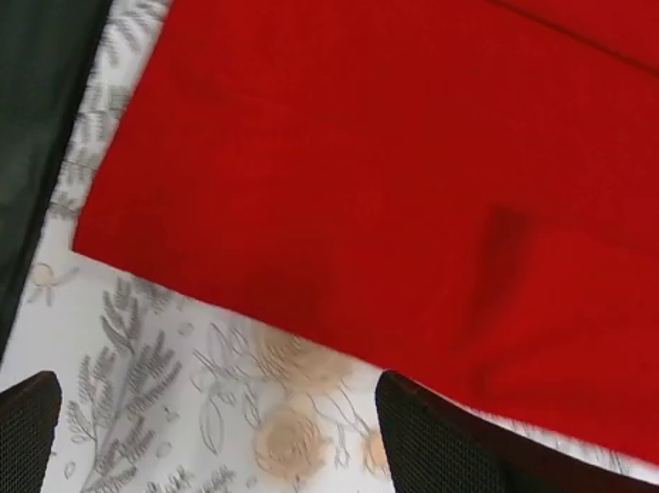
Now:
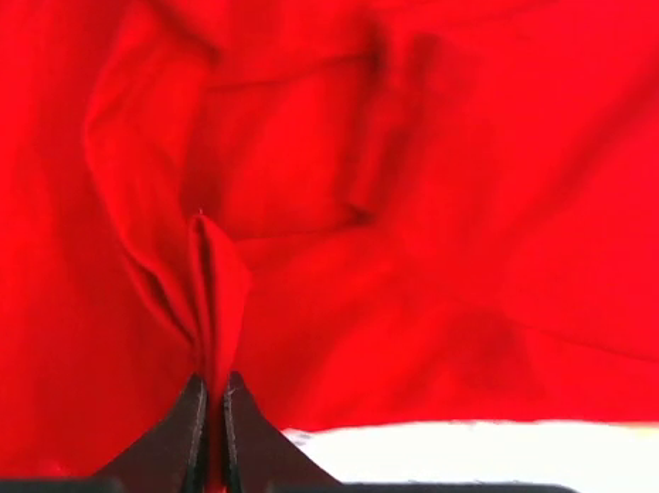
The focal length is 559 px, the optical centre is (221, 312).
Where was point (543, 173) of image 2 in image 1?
out of view
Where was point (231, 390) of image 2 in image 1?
on the gripper
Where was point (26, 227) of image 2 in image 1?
out of view
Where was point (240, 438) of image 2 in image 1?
on the gripper
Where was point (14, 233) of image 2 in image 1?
out of view
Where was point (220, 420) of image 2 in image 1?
on the gripper
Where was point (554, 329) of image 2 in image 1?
out of view
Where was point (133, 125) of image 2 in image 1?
out of view
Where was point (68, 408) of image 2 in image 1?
out of view
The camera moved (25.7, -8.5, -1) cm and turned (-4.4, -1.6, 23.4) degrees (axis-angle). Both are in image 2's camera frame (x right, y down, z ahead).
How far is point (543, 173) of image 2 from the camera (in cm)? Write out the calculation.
Same point in image 1: out of view, so can't triangulate
Depth by eye ≈ 22.2 cm
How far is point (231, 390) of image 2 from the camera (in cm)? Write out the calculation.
Same point in image 1: it moves with the camera, so can't triangulate
Depth by eye ≈ 12.8 cm
